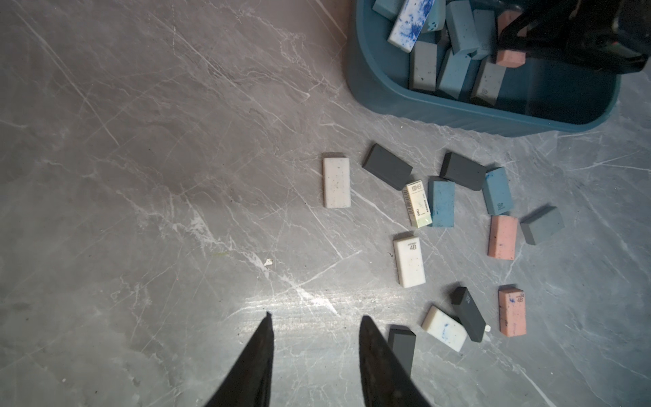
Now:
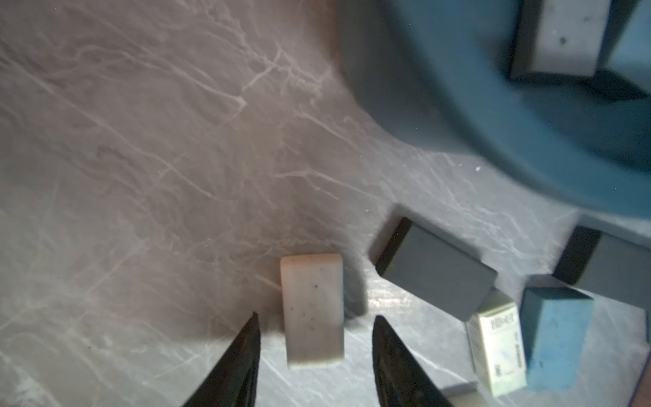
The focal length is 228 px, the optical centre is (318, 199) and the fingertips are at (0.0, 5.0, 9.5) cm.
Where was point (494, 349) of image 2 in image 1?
[414, 201]
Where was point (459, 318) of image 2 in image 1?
[399, 189]
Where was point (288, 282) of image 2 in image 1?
[327, 165]
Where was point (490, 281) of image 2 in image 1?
[409, 171]
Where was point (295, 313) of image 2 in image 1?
[330, 180]
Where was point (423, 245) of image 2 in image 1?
[381, 152]
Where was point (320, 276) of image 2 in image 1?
[340, 163]
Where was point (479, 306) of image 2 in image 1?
[406, 182]
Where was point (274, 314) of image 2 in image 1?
[318, 188]
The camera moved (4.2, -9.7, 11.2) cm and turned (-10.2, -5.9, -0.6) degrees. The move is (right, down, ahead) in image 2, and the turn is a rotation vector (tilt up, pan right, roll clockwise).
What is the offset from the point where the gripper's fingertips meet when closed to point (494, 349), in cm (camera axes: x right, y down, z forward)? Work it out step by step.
In image 1: (414, 201)
Lens distortion: small
With the camera's turn undone = (414, 201) rotated by (10.2, 5.9, 0.6) degrees = (445, 160)
Shift in y = 160 − 349 = -189 px
Pixels from centre = 160 − 199 = -39 px
Depth = (focal length × move down − pixels from centre × move ahead) / shift = (228 × (-9.7) − (-39) × 11.2) / (-189) = (-2211.6 − (-436.8)) / (-189) = -1774.8 / (-189) = 9.4 cm
Right of the camera ≈ 7.2 cm
Down from the camera ≈ 5.8 cm
Offset = (right, down, depth) − fingertips = (7.2, 5.8, 9.4) − (0.0, 5.0, 9.5) = (7.2, 0.8, -0.1) cm
If I closed now, would that point be between the fingertips? no
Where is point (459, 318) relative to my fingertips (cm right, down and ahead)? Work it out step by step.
In image 1: (399, 189)
Lens distortion: small
With the camera's turn undone = (399, 189) rotated by (10.2, 5.9, 0.6) degrees = (429, 147)
Shift in y = 147 − 318 = -171 px
Pixels from centre = 147 − 199 = -52 px
Depth = (focal length × move down − pixels from centre × move ahead) / shift = (228 × (-9.7) − (-52) × 11.2) / (-171) = (-2211.6 − (-582.4)) / (-171) = -1629.2 / (-171) = 9.5 cm
Right of the camera ≈ 5.9 cm
Down from the camera ≈ 4.6 cm
Offset = (right, down, depth) − fingertips = (5.9, 4.6, 9.5) − (0.0, 5.0, 9.5) = (5.9, -0.4, 0.0) cm
If I closed now, would that point be between the fingertips? no
